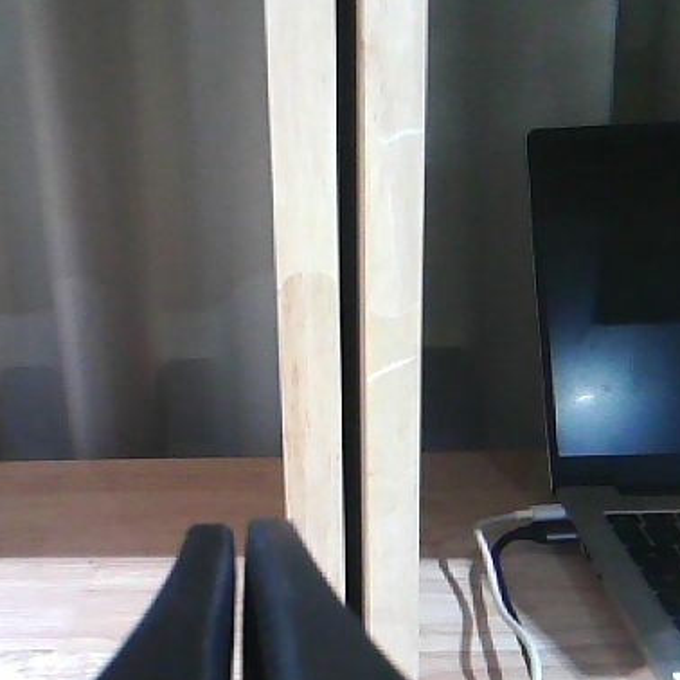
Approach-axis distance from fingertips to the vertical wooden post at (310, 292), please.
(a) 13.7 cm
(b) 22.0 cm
(a)
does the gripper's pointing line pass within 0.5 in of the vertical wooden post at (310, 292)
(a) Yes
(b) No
(b)
